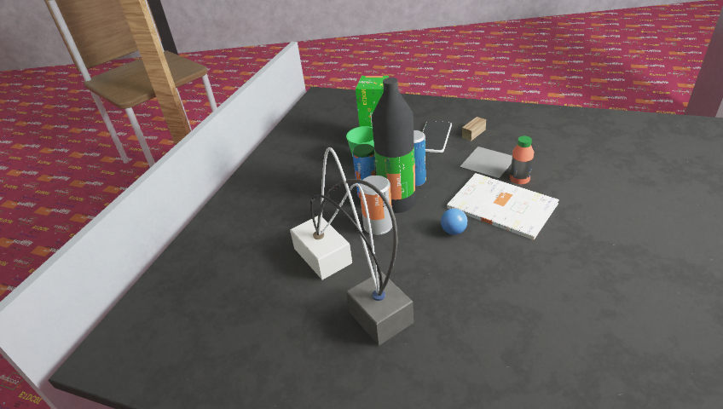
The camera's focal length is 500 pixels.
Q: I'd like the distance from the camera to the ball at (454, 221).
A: ~1052mm.
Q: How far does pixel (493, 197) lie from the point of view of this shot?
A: ~1158mm.
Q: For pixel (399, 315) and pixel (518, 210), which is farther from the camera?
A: Pixel (518, 210).
